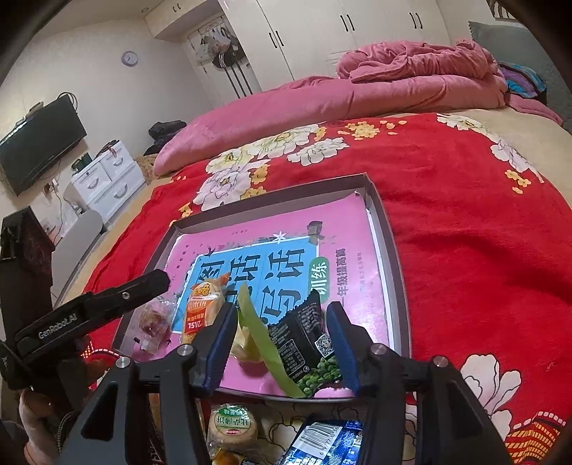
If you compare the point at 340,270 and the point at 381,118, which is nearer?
the point at 340,270

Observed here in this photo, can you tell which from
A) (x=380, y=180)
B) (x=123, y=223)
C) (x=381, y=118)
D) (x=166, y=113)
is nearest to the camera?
(x=380, y=180)

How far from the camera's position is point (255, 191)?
357 mm

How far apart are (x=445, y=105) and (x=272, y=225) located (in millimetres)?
652

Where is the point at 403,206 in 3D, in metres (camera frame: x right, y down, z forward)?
(0.131, -0.048, 0.211)

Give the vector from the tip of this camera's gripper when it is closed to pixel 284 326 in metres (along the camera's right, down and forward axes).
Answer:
(-0.001, 0.019, 0.026)

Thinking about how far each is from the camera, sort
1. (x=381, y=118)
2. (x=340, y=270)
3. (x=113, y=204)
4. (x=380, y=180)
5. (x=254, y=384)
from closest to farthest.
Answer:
(x=254, y=384) < (x=340, y=270) < (x=380, y=180) < (x=381, y=118) < (x=113, y=204)

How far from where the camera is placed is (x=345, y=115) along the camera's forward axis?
1.595 ft

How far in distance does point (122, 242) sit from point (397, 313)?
0.578 metres

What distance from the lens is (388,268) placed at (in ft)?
0.557

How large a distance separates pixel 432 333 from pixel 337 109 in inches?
22.04

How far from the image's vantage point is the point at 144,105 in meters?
1.635

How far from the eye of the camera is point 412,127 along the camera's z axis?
1.018ft

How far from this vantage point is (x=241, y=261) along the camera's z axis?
0.821ft

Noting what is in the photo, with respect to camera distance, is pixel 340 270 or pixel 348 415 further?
pixel 340 270

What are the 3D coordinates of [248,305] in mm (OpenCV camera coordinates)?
(-20, 32, 123)

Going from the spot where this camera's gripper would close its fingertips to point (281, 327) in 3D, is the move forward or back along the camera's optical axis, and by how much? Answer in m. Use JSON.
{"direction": "forward", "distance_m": 0.027}

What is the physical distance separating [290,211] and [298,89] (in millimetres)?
543

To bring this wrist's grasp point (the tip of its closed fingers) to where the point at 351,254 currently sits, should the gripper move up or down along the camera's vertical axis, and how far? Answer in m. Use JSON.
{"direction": "up", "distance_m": 0.033}

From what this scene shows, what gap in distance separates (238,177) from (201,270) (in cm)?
20.1

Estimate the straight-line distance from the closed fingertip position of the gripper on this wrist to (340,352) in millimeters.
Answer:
48

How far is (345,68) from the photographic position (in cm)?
63.4

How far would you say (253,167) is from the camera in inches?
15.10

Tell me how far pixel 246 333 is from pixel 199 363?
0.241 feet

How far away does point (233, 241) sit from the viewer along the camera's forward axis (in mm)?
284

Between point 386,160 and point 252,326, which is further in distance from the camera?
point 386,160

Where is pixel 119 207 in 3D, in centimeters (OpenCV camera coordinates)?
(-116.3, -30.5, 121.8)
